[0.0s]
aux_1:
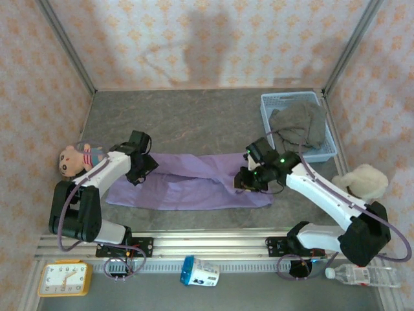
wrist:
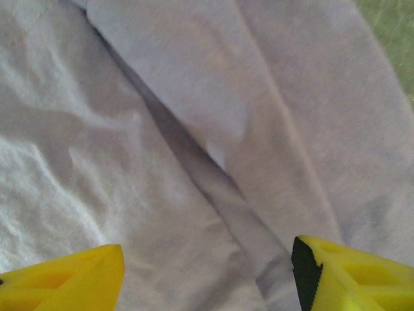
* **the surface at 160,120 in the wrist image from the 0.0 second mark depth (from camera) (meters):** 0.12
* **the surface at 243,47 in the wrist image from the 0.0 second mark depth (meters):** 0.12
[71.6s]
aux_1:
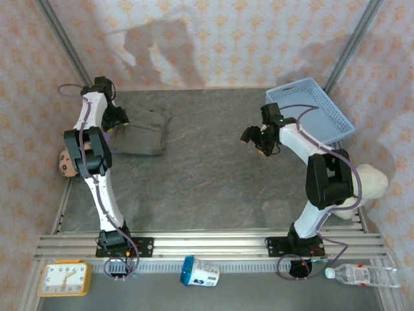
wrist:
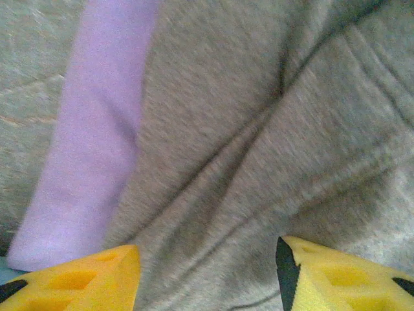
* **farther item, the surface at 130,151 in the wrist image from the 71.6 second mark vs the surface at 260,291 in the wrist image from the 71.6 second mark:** surface at 130,151 in the wrist image from the 71.6 second mark
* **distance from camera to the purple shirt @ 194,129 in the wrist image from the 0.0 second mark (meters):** 0.12
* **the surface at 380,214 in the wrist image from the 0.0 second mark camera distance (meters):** 0.15
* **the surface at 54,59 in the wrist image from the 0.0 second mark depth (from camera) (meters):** 0.11
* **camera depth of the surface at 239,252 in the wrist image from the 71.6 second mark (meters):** 0.10
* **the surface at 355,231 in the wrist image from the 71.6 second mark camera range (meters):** 0.08
